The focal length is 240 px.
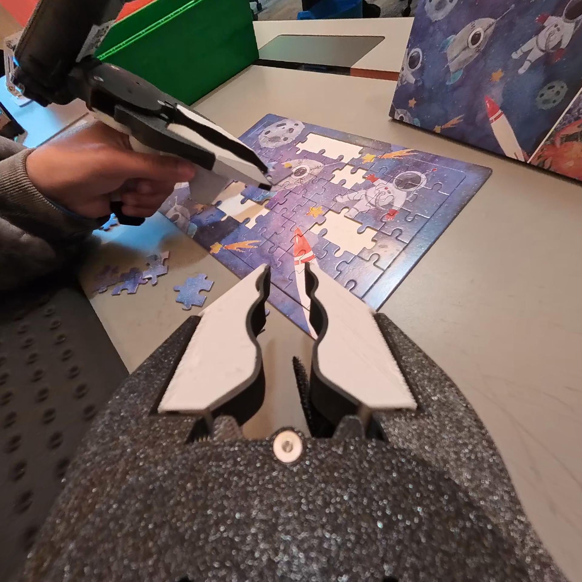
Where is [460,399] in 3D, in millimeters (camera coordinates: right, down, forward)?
(45, 29, 65)

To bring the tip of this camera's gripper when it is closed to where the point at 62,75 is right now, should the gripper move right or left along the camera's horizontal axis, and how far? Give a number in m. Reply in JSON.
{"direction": "left", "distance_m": 0.161}

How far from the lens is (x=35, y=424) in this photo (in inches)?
6.87

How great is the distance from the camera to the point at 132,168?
0.209 m

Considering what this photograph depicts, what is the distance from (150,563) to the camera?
0.124 feet

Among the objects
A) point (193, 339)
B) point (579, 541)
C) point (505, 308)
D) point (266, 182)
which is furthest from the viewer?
point (266, 182)

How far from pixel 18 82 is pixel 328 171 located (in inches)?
10.02

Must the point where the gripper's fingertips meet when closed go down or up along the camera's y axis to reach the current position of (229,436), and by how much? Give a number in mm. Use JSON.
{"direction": "down", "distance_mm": 49}

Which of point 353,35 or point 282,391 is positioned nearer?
point 282,391

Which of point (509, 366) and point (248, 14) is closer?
point (509, 366)

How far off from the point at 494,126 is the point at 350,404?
279mm

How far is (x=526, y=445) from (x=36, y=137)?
37.65 inches

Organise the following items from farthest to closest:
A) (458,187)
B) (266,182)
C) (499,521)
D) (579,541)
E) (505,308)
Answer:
(266,182)
(458,187)
(505,308)
(579,541)
(499,521)

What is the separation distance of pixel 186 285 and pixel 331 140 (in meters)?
0.238

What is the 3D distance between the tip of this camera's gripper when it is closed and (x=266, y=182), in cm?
14.5

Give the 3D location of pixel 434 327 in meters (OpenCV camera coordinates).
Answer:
(0.097, 0.025, 0.164)

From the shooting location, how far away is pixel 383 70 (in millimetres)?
342

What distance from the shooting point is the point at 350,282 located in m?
0.196

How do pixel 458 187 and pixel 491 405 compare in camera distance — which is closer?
pixel 491 405

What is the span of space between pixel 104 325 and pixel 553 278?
1.202 ft

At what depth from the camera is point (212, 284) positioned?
0.230 m

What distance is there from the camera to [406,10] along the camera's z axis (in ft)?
6.336

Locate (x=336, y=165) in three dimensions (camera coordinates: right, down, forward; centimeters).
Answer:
(5.0, -13.9, 26.9)

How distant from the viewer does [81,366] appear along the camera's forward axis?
0.197 metres

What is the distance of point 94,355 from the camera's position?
0.673ft

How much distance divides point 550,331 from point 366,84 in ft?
1.202

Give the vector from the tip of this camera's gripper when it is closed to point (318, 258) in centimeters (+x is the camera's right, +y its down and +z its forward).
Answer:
(2.5, -1.4, 6.2)
